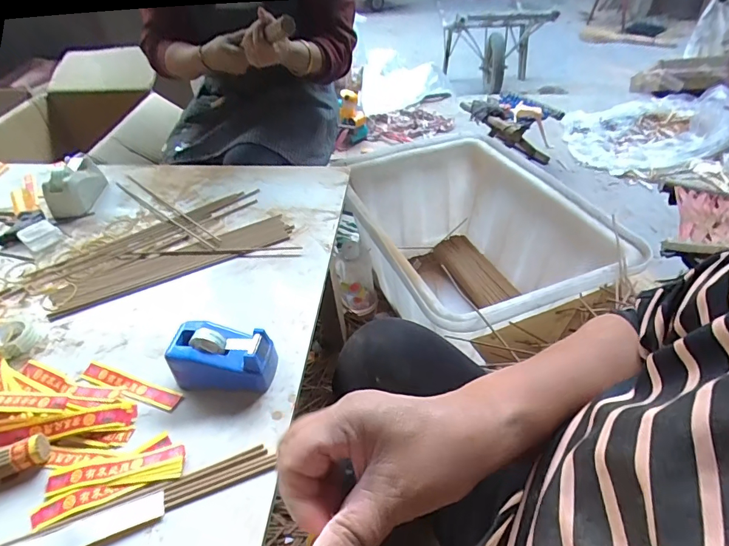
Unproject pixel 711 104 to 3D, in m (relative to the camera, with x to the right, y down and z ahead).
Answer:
(1.293, -0.628, 1.616)

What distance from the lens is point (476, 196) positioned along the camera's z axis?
41.60 inches

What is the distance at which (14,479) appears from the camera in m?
0.391

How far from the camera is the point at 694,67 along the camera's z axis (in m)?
1.981

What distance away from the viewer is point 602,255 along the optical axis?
95.7 cm

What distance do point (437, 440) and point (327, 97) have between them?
100.5cm

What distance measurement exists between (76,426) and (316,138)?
796 millimetres

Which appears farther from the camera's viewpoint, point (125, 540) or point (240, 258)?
point (240, 258)

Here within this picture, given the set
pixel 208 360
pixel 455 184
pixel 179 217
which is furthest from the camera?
pixel 455 184

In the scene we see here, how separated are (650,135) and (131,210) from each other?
5.821 ft

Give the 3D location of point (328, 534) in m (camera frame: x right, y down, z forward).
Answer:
(-0.016, 0.115, 0.191)

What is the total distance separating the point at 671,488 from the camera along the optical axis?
0.508ft

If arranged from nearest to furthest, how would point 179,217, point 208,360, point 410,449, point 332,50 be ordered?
point 410,449 → point 208,360 → point 179,217 → point 332,50

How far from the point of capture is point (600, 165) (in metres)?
1.530

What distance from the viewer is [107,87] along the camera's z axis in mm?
1225

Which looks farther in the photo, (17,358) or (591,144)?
(591,144)

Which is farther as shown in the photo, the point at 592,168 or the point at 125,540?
the point at 592,168

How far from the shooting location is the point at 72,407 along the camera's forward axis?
43.1cm

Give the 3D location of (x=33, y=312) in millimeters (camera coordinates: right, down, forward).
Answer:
(-417, 49, 547)

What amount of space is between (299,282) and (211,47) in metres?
0.572

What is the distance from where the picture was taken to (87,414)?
0.419m

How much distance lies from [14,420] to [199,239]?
30.9 centimetres

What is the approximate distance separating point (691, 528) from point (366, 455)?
0.408ft
